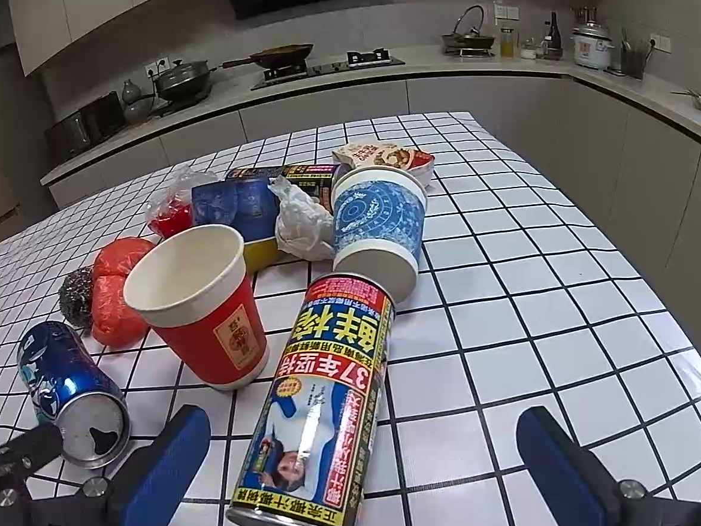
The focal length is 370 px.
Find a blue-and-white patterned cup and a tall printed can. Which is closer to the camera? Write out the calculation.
Blue-and-white patterned cup: at (380, 204), depth ≈ 23.4 cm
Tall printed can: at (299, 483), depth ≈ 11.8 cm
Compare the depths: 11.8 < 23.4
Closer: tall printed can
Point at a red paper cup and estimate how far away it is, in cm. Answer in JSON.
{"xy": [203, 266], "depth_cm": 20.6}
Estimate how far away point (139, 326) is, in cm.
25.6
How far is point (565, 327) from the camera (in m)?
0.213
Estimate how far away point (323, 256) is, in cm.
28.4
